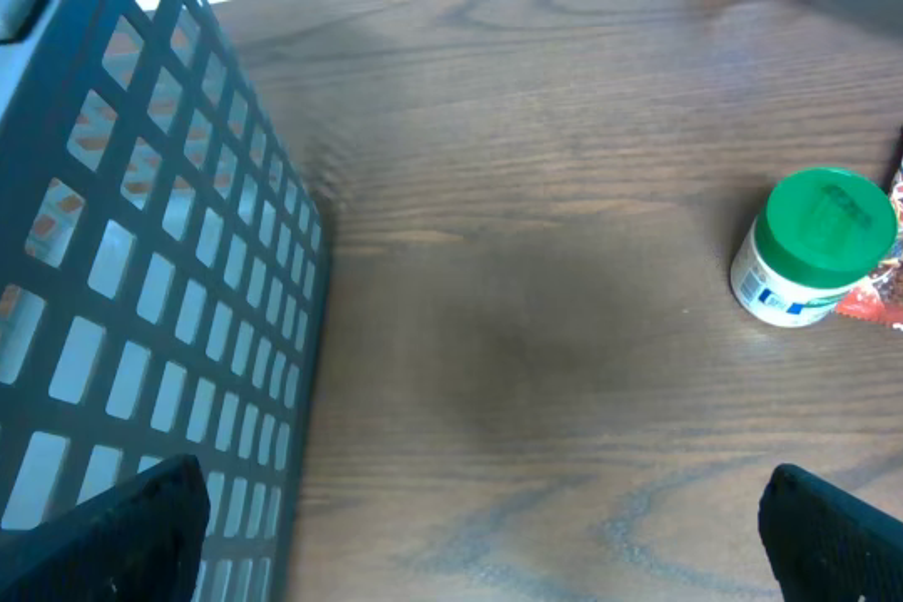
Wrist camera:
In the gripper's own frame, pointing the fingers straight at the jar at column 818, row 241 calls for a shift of 6.8 in to the right and 1.0 in down.
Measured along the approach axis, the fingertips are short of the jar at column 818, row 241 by 7.9 in.
